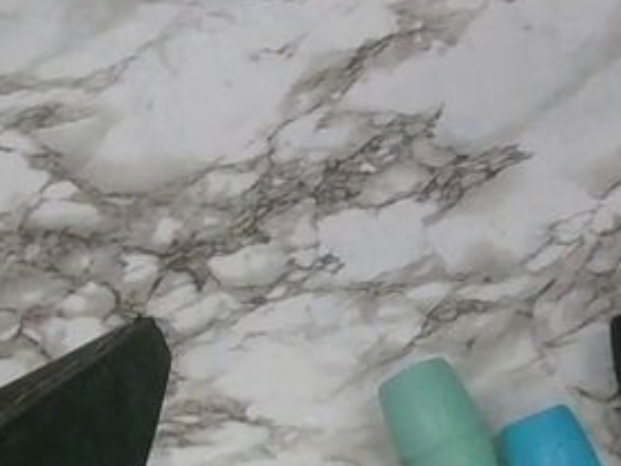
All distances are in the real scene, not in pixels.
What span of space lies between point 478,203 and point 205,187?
0.148 metres

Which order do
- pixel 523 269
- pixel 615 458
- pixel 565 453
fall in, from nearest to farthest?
1. pixel 565 453
2. pixel 615 458
3. pixel 523 269

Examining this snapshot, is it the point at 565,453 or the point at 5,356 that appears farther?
the point at 5,356

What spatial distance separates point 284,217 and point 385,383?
0.373ft

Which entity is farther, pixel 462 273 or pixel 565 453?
pixel 462 273

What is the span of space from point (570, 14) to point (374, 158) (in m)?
0.151

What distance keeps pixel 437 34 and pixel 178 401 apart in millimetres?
250

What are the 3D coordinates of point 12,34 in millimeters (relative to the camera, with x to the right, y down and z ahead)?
(-165, -112, 531)

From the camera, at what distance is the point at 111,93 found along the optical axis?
0.515 metres

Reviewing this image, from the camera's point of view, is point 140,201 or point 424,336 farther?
point 140,201

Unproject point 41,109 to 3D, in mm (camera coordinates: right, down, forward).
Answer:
(-145, -68, 514)

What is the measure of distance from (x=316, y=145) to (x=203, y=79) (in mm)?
75

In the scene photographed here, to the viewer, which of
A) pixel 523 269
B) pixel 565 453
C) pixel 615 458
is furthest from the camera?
pixel 523 269

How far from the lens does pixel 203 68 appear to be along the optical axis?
515 mm

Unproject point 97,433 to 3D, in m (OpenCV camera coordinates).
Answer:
(-0.029, 0.028, 0.129)

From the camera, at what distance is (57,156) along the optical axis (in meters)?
0.505

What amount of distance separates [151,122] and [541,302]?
23.5 centimetres

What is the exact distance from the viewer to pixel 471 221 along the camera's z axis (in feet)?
1.559

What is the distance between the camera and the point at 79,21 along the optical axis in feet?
1.742

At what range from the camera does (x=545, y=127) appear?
1.606 ft

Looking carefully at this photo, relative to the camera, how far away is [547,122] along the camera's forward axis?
490 millimetres

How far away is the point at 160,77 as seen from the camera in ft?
1.692

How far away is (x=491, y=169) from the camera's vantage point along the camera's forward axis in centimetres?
48.3
